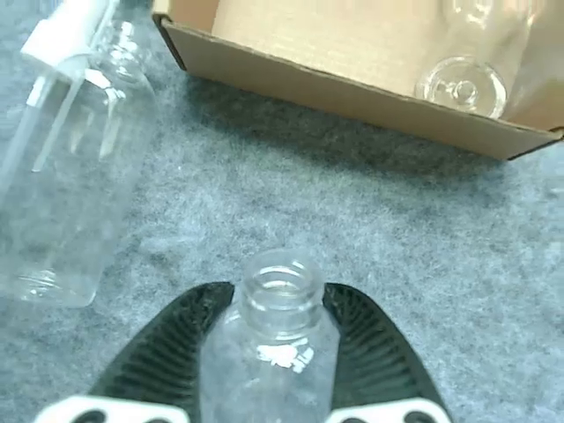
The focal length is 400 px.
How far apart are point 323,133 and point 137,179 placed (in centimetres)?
8.4

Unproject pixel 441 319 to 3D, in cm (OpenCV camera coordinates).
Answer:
(6.2, 4.5, 16.5)

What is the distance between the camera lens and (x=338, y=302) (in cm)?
11.7

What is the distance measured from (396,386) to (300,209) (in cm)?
9.9

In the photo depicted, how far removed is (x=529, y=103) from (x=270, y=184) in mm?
108

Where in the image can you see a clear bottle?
(274,353)

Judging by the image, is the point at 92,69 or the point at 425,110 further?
the point at 92,69

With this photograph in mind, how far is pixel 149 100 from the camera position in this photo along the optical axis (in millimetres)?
178

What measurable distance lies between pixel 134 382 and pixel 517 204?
162 mm

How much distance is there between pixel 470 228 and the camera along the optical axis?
170 mm

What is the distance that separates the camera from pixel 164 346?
9.2 cm

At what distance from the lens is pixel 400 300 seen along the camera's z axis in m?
0.167

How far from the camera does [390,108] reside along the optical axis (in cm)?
15.0

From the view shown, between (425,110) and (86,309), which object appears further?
(86,309)

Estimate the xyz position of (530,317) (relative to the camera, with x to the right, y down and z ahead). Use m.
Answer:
(0.099, 0.044, 0.166)

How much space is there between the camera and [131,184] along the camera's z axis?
0.569 feet

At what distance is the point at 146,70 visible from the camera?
0.180 meters
